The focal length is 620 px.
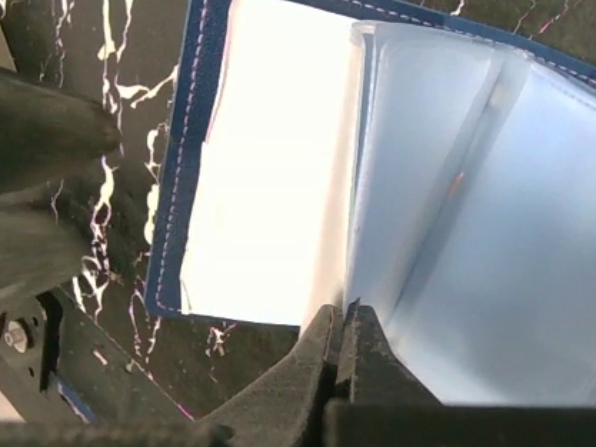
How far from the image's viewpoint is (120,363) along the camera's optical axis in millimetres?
332

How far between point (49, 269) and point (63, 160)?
5.6 cm

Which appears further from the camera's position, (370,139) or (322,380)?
(370,139)

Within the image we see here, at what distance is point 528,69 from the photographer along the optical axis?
0.414ft

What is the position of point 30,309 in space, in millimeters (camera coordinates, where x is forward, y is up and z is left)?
(371, -49, 150)

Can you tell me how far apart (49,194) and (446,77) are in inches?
10.30

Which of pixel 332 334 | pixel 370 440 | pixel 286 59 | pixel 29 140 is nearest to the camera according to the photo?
pixel 370 440

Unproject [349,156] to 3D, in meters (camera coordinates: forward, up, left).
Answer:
(0.133, 0.014, -0.011)

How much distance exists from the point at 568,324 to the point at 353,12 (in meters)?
0.09

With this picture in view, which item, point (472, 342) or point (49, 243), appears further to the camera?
point (472, 342)

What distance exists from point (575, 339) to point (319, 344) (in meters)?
0.06

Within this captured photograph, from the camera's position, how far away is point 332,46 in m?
0.14

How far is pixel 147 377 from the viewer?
31.2 centimetres

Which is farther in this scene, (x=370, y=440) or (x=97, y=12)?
(x=97, y=12)

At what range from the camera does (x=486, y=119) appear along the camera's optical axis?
0.13 meters

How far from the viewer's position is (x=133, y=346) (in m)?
0.32

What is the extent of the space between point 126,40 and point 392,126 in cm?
17.3

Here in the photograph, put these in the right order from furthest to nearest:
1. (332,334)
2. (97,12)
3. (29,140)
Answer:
(97,12) > (29,140) > (332,334)

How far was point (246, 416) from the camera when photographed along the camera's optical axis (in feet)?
0.26

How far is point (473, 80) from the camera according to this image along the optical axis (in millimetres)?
126

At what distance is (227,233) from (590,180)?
0.09 metres

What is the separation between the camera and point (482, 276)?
0.452 ft

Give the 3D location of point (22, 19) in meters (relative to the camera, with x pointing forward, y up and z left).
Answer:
(0.314, 0.097, 0.129)
